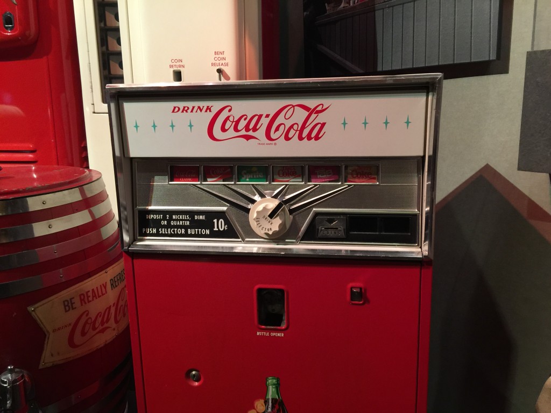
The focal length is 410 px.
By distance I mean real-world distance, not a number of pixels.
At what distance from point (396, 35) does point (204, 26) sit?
0.64 meters

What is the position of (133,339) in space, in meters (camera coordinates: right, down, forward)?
(-0.31, 0.30, 0.91)

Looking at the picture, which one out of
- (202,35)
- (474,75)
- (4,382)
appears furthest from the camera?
(474,75)

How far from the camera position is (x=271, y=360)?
2.88ft

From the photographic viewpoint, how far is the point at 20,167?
1.12 meters

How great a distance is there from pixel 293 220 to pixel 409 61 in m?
0.72

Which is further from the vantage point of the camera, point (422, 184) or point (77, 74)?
point (77, 74)

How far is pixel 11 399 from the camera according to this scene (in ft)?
2.56

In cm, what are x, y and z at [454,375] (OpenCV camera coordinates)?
(59, 56, 135)

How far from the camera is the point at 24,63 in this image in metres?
1.25

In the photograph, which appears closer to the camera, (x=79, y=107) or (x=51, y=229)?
(x=51, y=229)

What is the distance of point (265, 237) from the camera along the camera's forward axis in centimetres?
83

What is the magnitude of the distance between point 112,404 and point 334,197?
0.79 m

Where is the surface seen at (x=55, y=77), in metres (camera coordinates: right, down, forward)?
(-0.67, -0.39, 1.24)

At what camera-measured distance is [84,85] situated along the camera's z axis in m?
1.21

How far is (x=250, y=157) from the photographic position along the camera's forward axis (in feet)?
2.69

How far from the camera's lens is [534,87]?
0.83 meters

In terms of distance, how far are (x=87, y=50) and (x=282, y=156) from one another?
0.75 m

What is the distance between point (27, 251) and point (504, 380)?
133 cm

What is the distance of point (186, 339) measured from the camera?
895 millimetres

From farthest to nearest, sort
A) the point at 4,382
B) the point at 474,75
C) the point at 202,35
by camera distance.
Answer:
the point at 474,75 → the point at 202,35 → the point at 4,382

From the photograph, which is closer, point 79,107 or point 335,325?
point 335,325

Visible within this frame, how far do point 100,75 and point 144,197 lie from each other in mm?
534
